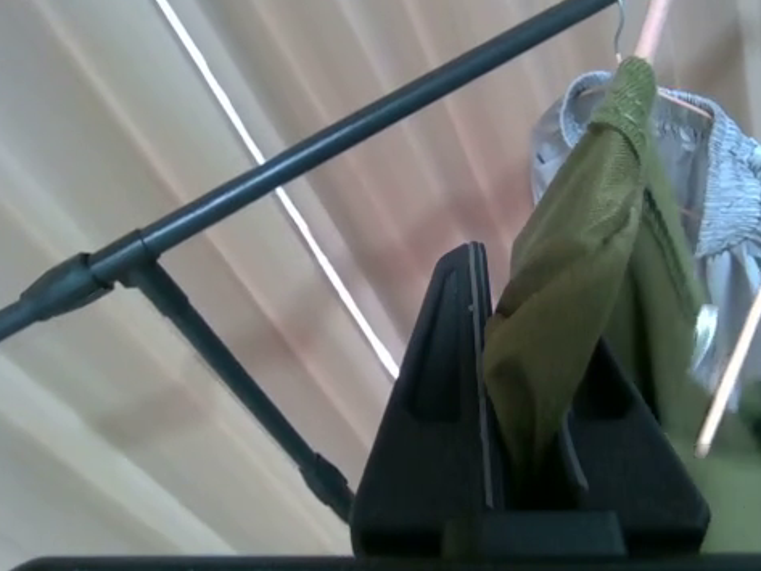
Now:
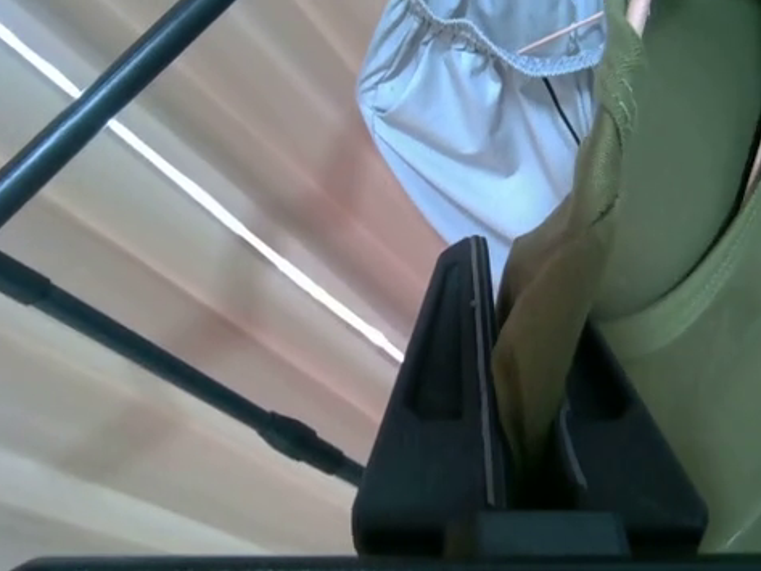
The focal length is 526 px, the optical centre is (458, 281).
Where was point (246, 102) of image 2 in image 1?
[368, 159]
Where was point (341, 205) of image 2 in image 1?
[417, 266]
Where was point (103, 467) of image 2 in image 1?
[132, 439]
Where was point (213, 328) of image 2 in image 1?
[268, 342]
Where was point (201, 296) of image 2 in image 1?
[269, 311]
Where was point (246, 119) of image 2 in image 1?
[362, 173]
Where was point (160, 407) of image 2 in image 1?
[197, 398]
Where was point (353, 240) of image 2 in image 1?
[417, 299]
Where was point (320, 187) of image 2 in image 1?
[405, 246]
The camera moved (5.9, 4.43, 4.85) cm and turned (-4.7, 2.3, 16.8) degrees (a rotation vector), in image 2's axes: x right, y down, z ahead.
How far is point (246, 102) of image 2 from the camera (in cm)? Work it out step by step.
Match in image 1: (368, 159)
Lens distortion: small
With the camera's turn undone = (368, 159) rotated by (4.7, -2.3, -16.8) degrees = (305, 147)
Disparity in x = 305 - 246 = 59 px
Pixels from centre = 305 - 458 = -153 px
Depth = (focal length * move right - pixels from centre * move ahead) / disparity = (526 * 5.9 - (-153) * 4.85) / 59 = (3103.4 - (-742.05)) / 59 = 3845.45 / 59 = 65.2 cm
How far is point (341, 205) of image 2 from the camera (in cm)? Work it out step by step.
Match in image 1: (417, 266)
Lens distortion: small
With the camera's turn undone = (417, 266) rotated by (4.7, -2.3, -16.8) degrees = (387, 239)
Disparity in x = 387 - 341 = 46 px
Pixels from centre = 387 - 458 = -71 px
Depth = (focal length * move right - pixels from centre * move ahead) / disparity = (526 * 5.9 - (-71) * 4.85) / 46 = (3103.4 - (-344.35)) / 46 = 3447.75 / 46 = 75.0 cm
